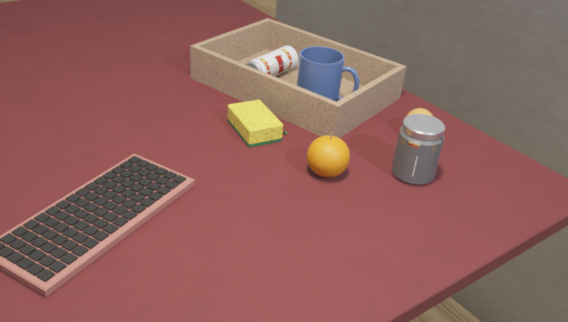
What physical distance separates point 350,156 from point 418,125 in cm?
15.1

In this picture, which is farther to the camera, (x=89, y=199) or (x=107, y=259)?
(x=89, y=199)

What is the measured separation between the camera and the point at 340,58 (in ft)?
3.89

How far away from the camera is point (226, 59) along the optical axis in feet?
4.00

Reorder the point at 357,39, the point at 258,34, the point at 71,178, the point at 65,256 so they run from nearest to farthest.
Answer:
1. the point at 65,256
2. the point at 71,178
3. the point at 258,34
4. the point at 357,39

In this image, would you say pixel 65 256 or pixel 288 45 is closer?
pixel 65 256

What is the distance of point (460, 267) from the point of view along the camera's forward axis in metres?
0.85

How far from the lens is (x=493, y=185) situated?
1.03 metres

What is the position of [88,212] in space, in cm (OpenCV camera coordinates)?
(-28.4, 7.6, 86.6)

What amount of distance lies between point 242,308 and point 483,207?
45.3cm

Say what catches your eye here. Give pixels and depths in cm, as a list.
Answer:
- can (276, 61): 129.8 cm
- jar (418, 149): 97.4 cm
- sponge (254, 123): 108.1 cm
- keyboard (88, 223): 85.2 cm

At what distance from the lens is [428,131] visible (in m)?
0.96

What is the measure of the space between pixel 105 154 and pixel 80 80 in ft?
1.00

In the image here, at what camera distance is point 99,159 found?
1014 mm

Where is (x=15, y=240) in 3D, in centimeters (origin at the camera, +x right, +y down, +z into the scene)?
(-36.4, 10.8, 80.6)

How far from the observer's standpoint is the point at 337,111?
1085 mm

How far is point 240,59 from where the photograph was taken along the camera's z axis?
1399mm

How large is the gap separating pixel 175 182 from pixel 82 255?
7.97 inches
